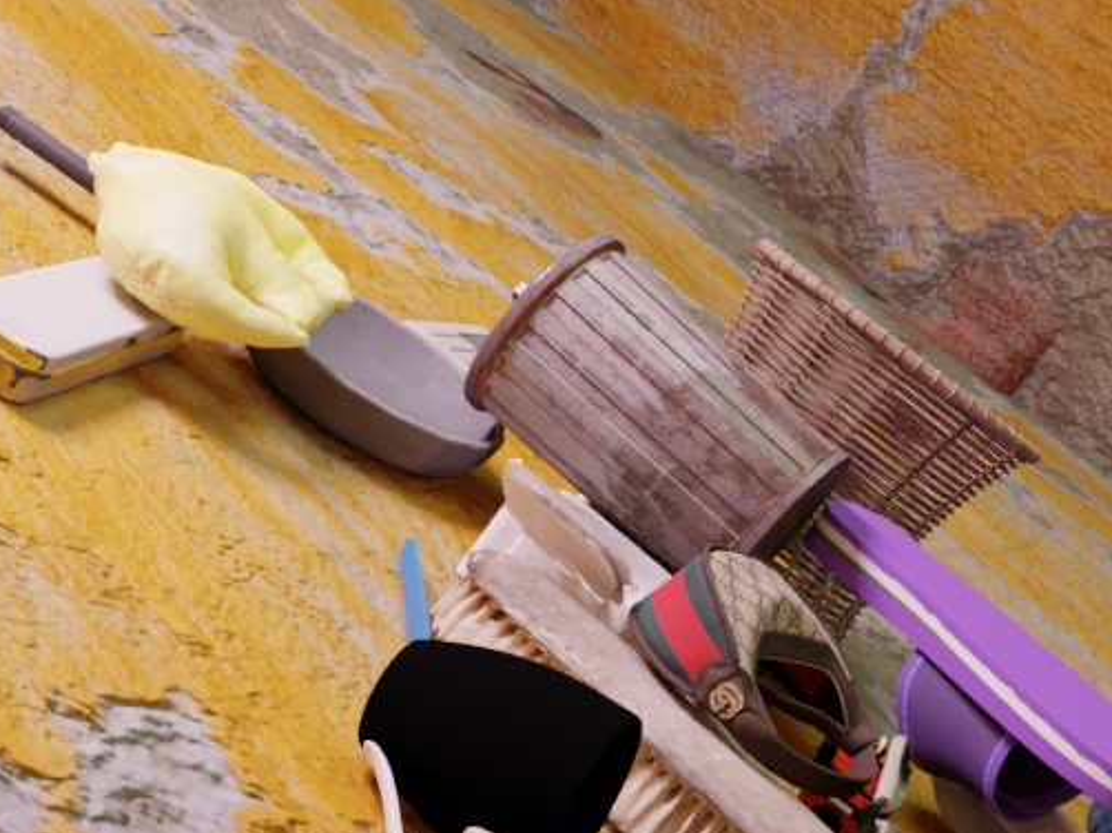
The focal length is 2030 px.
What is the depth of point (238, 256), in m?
1.073
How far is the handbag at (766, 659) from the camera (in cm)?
103.4
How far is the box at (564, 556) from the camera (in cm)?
108.8
